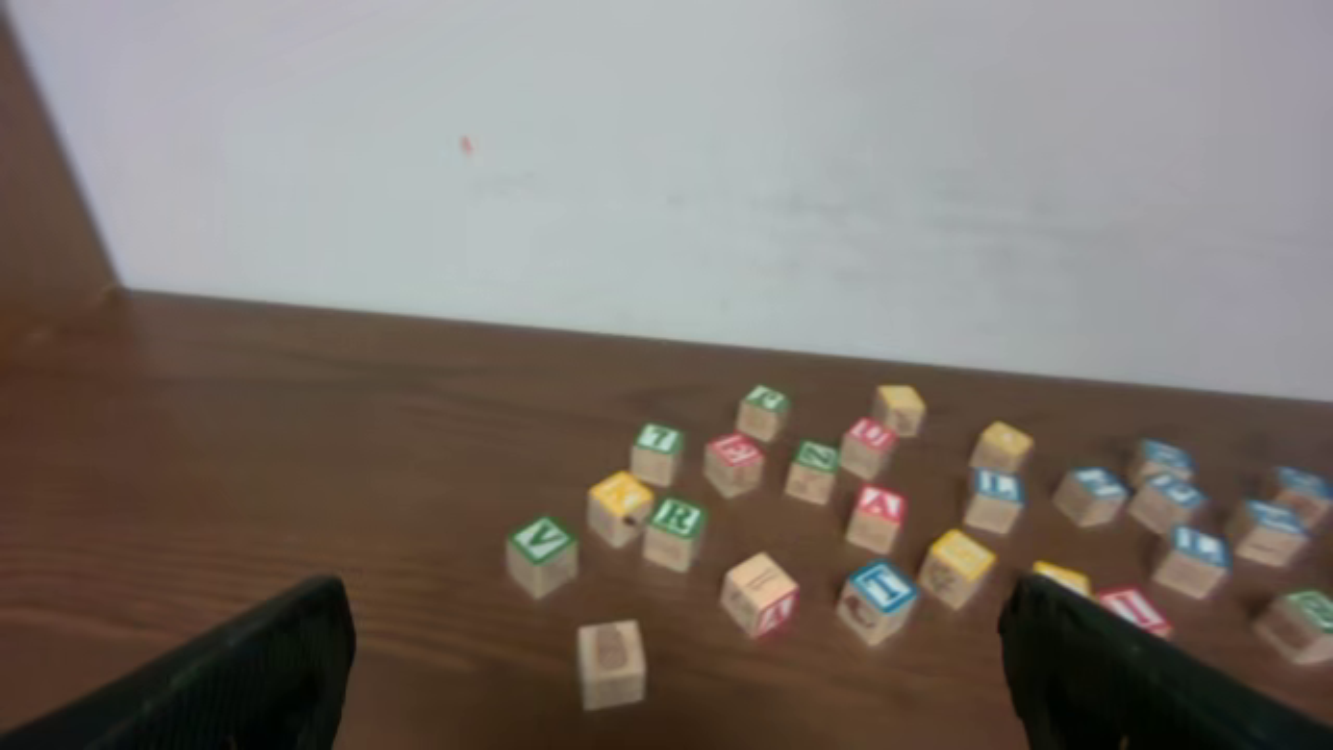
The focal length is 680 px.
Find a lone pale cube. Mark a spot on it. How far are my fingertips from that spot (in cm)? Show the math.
Where the fingertips would meet: pixel (663, 616), depth ≈ 9.5 cm
Lone pale cube: pixel (611, 661), depth ≈ 33.4 cm
Ahead = object depth − fingertip depth = 33.4 − 9.5 = 23.9 cm
Right of the fingertips ≈ -2.8 cm
Down from the fingertips ≈ 10.7 cm
Total distance = √(ahead² + right² + down²) = √(23.9² + (-2.8)² + 10.7²) = 26.3 cm
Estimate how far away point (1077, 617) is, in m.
0.080
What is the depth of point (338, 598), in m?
0.093
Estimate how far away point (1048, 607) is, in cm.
8.5
